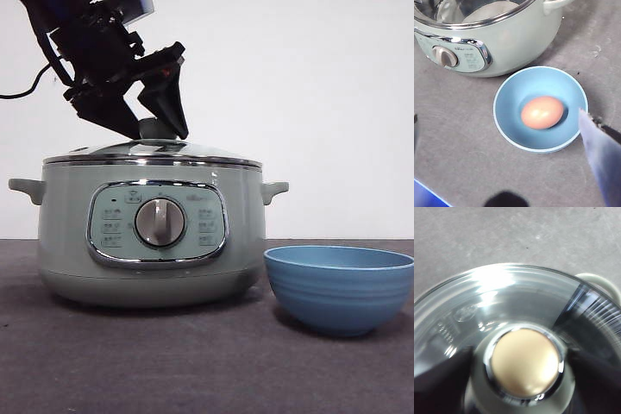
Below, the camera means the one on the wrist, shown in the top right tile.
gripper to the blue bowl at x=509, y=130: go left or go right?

Right.

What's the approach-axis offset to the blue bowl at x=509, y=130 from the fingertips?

~19 cm.

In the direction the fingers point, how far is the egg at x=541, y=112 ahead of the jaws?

~20 cm.

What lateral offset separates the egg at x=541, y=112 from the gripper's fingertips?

5 cm right.

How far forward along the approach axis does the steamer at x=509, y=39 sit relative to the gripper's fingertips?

~24 cm.

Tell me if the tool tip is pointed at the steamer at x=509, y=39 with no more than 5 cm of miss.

Yes.

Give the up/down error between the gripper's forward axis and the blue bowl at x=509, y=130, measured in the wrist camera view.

14 cm down.

